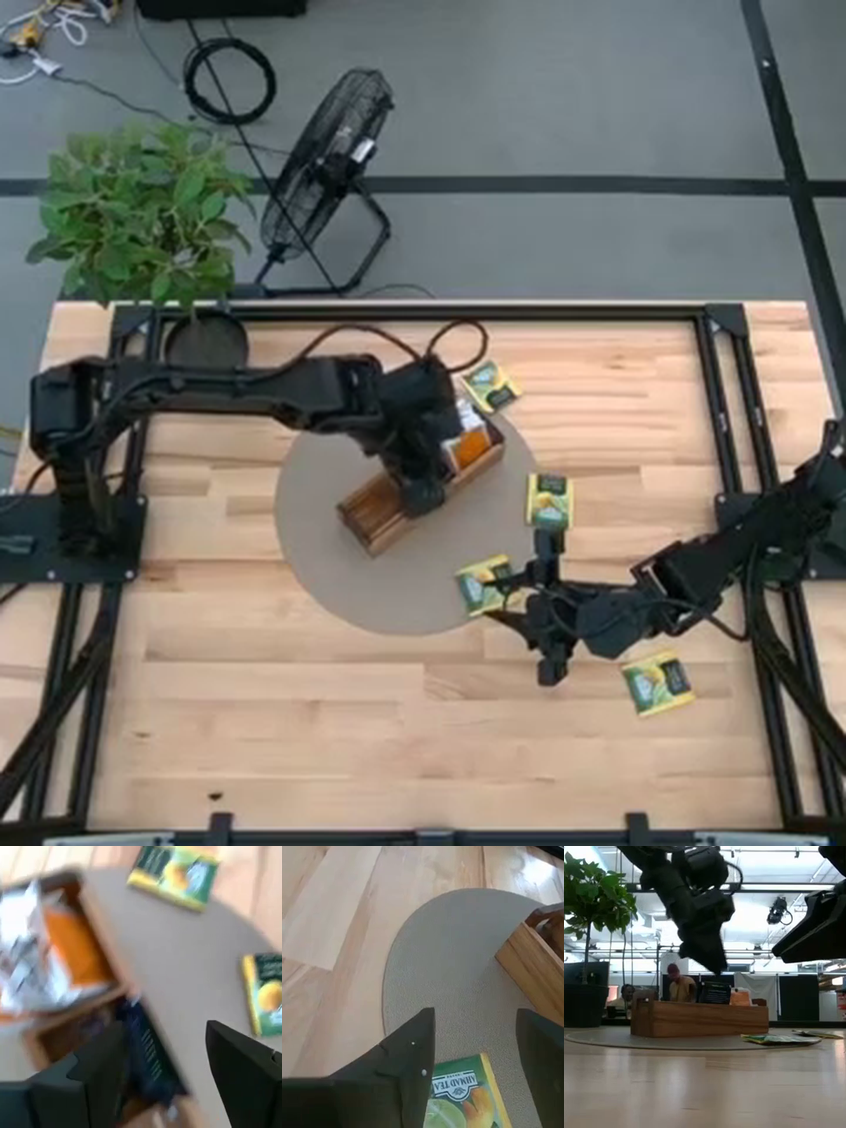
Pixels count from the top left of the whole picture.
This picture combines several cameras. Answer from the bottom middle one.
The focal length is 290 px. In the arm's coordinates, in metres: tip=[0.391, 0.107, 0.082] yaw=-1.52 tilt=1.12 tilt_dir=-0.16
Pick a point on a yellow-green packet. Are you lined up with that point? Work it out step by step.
Yellow-green packet: pixel (457, 1097)
Spot straight below the gripper: (408, 1095)
Offset right in the picture ≈ 0.029 m
Offset up in the picture ≈ 0.000 m
Picture right, in the arm's axes = (cos(yaw), sin(yaw)) = (cos(-1.52), sin(-1.52)) = (0.051, -0.999)
Picture up, in the arm's axes = (-sin(yaw), cos(yaw)) = (0.999, 0.051)
Move = offset right × picture right + offset up × picture up = 0.029 × (0.051, -0.999) + 0.000 × (0.999, 0.051) = (0.001, -0.029) m
New position = tip + move = (0.391, 0.107) + (0.001, -0.029) = (0.392, 0.078) m
Length of the move = √(0.001² + (-0.029)²) = 0.029 m
Lined up (within 0.02 m)? 0.029 ≥ 0.02, so no
